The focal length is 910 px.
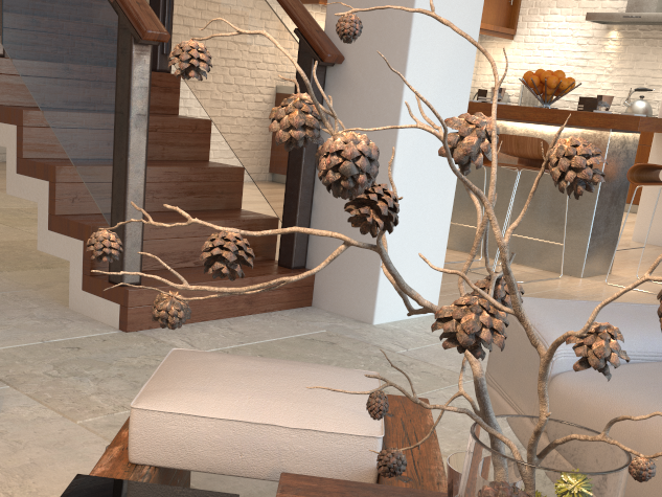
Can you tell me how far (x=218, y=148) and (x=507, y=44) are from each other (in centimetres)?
425

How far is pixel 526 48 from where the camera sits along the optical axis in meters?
11.1

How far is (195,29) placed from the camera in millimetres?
4355

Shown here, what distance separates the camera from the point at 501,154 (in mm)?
5794

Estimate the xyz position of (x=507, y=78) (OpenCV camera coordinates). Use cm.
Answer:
(204, -193, 1126)

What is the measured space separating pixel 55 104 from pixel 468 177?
121 inches

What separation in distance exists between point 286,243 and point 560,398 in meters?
2.32

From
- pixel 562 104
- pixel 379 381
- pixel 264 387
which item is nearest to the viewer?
pixel 264 387

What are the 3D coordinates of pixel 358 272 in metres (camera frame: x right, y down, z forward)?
(0.11, 0.10, 3.84)

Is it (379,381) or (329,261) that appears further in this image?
(379,381)

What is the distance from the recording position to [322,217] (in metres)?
3.96

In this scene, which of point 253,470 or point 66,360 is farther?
point 66,360

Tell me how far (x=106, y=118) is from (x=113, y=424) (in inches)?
54.2

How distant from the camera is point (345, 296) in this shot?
3.89 metres

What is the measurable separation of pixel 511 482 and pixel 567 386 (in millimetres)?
1181

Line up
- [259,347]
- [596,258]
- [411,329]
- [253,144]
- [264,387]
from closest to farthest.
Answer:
[264,387] < [259,347] < [411,329] < [253,144] < [596,258]

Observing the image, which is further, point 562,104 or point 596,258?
point 562,104

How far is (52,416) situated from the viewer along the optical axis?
2375mm

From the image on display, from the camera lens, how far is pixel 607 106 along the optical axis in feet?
17.8

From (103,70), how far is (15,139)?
0.61 m

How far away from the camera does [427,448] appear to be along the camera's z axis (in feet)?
4.87

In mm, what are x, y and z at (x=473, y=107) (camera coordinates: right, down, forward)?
(797, -784, 5441)

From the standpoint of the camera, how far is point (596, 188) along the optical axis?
5398 mm
